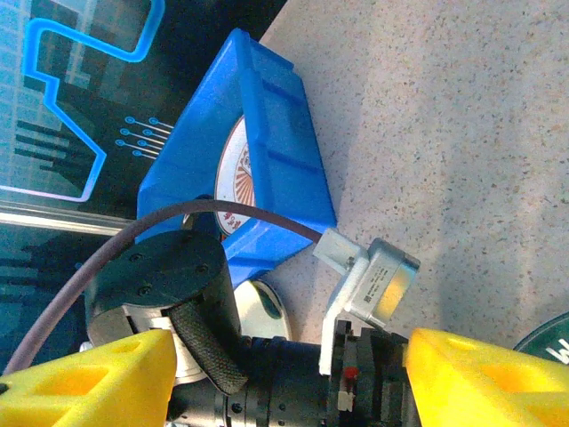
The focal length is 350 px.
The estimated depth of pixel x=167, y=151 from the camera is 53 cm.
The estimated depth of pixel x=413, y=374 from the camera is 9 cm.
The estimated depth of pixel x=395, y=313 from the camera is 27 cm.
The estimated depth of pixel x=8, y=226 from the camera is 84 cm.
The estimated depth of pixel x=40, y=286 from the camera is 82 cm.
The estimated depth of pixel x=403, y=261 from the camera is 18 cm.
